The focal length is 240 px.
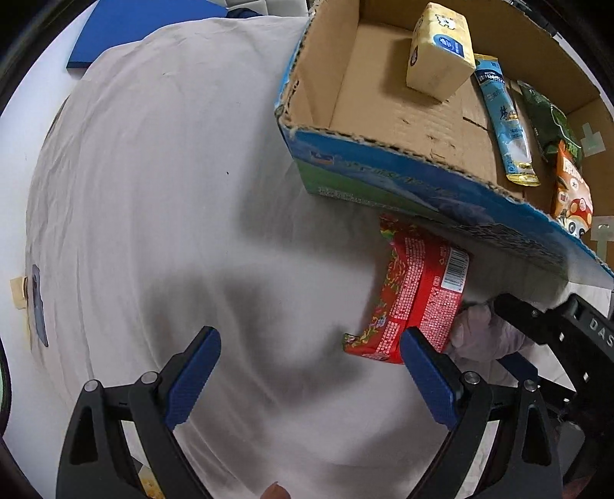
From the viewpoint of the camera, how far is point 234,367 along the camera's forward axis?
0.151 metres

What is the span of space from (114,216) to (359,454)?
317mm

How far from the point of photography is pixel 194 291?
160mm

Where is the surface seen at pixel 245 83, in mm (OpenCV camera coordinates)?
(-56, -155, 160)

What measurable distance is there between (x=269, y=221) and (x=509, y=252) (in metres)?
0.192

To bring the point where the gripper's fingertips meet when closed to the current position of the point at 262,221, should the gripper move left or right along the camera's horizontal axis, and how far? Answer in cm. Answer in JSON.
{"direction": "left", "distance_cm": 3.1}

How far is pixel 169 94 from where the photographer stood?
0.168m

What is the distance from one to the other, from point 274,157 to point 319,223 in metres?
0.059

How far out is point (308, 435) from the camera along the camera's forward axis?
0.486ft

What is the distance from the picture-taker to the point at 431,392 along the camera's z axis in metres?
0.070

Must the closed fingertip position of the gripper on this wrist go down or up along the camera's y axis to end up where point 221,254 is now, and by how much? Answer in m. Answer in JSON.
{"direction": "up", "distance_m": 0.038}

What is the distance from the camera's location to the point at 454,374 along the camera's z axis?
0.217 ft

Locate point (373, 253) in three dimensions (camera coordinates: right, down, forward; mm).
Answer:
(42, -4, 149)

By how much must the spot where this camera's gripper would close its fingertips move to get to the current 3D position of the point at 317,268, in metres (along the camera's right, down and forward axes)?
(0.006, -0.028, 0.020)

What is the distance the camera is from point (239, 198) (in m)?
0.156

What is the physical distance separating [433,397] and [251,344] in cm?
12.1

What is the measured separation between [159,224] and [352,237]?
15.3 centimetres

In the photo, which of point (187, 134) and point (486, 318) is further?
point (187, 134)

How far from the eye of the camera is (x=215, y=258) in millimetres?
158

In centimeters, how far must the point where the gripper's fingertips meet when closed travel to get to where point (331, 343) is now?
3.2

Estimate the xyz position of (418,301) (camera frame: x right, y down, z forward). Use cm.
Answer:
(7.2, 2.8, 14.2)

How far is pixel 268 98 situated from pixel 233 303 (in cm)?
16.3

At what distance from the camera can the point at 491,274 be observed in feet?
0.474
